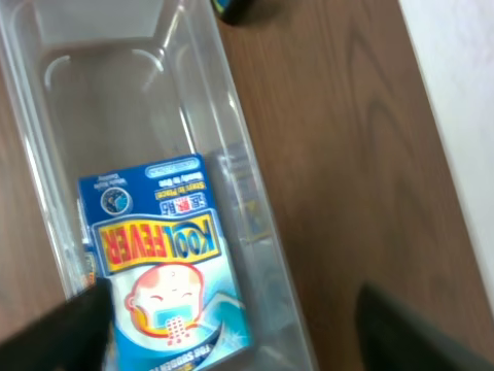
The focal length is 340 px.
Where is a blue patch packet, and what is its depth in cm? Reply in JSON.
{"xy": [153, 241], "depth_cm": 26.5}
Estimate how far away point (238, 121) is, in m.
0.230
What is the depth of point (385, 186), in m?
0.416
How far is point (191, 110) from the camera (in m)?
0.318
